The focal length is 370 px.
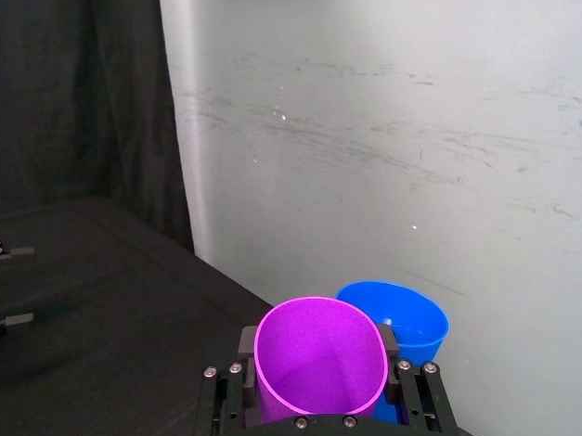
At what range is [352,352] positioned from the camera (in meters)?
0.162

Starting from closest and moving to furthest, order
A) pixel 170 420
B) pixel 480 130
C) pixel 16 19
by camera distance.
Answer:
pixel 170 420 → pixel 480 130 → pixel 16 19

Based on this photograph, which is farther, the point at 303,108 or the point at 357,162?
the point at 303,108

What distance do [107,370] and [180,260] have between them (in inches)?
8.82

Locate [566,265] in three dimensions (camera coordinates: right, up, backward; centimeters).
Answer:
(38.0, -6.6, -50.1)

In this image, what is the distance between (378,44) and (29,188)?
72.9 centimetres

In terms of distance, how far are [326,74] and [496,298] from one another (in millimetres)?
480

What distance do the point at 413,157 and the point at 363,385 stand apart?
1.669 ft

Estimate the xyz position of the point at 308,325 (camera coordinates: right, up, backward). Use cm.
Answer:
(0.8, -4.9, -16.7)

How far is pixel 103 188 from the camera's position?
0.864 m

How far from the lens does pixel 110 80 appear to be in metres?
0.797

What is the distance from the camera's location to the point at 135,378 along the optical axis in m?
0.366

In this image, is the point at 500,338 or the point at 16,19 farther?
the point at 16,19

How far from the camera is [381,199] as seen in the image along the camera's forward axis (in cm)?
66.9

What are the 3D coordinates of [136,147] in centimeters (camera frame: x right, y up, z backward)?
(-38.1, 17.4, -89.9)

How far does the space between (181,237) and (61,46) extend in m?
0.515

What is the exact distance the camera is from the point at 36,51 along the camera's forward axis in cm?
67.9

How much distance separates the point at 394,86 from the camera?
593 mm

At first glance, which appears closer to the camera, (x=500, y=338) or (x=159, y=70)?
(x=500, y=338)

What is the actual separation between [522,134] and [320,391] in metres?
0.479

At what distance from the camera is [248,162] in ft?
2.908

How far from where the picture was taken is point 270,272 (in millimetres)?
955

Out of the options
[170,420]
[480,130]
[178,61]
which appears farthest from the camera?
[178,61]
